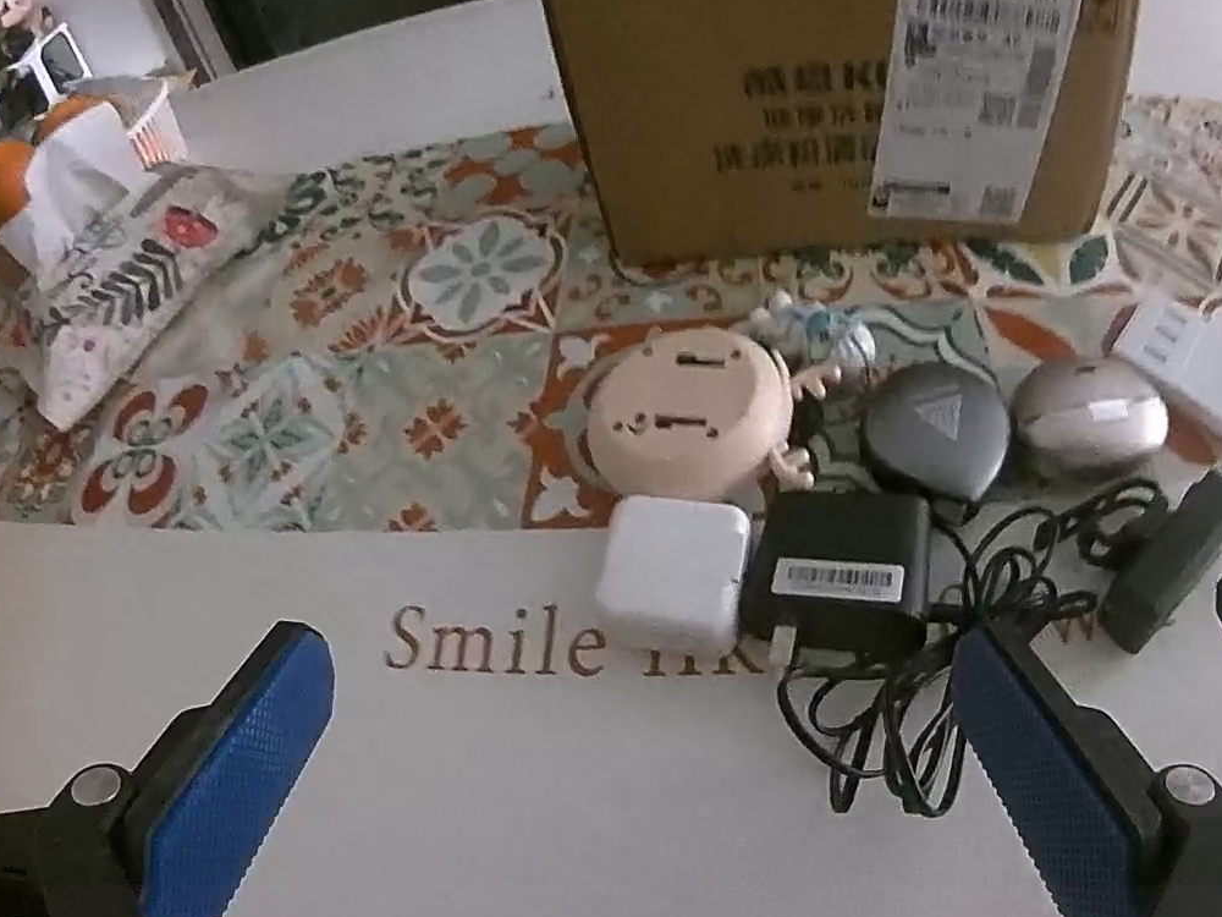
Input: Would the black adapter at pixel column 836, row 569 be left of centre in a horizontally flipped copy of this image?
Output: Yes.
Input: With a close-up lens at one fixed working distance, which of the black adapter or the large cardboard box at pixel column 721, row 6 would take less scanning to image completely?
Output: The black adapter.
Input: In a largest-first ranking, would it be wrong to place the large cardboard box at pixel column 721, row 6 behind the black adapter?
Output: Yes.
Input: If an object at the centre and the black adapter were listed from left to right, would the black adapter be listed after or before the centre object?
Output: After.
